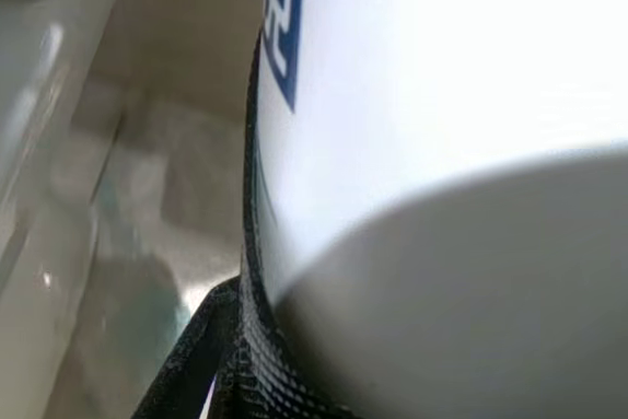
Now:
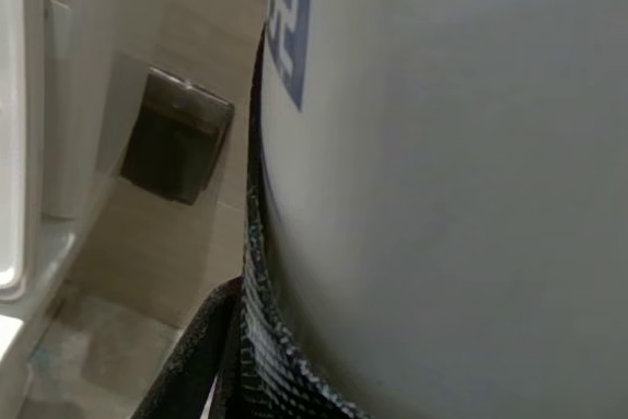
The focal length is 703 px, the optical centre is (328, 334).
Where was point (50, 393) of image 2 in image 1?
[124, 245]
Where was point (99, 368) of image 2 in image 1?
[183, 204]
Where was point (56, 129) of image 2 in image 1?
out of view
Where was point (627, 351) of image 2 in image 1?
moved
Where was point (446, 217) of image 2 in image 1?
moved
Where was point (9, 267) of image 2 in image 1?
out of view
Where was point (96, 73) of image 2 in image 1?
out of view
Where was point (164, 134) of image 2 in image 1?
out of view
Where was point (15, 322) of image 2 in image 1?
out of view
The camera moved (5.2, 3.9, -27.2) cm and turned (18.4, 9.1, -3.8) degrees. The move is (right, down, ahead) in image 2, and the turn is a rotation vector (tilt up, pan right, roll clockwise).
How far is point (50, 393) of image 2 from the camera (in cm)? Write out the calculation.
Match in image 1: (124, 245)
Lens distortion: small
Without the rotation = (124, 245) rotated by (-18.4, -9.1, 3.8) degrees = (-8, 456)
Disparity in y = 456 - 393 = 63 px
Pixels from centre = 456 - 334 = 122 px
Depth = (focal length * move down - pixels from centre * move ahead) / disparity = (703 * 3.9 - 122 * (-27.2)) / 63 = (2741.7 - (-3318.4)) / 63 = 6060.1 / 63 = 96.2 cm
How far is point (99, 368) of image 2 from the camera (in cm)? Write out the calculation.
Match in image 1: (183, 204)
Lens distortion: small
Without the rotation = (183, 204) rotated by (-18.4, -9.1, 3.8) degrees = (65, 418)
Disparity in y = 418 - 368 = 50 px
Pixels from centre = 418 - 334 = 84 px
Depth = (focal length * move down - pixels from centre * move ahead) / disparity = (703 * 3.9 - 84 * (-27.2)) / 50 = (2741.7 - (-2284.8)) / 50 = 5026.5 / 50 = 100.5 cm
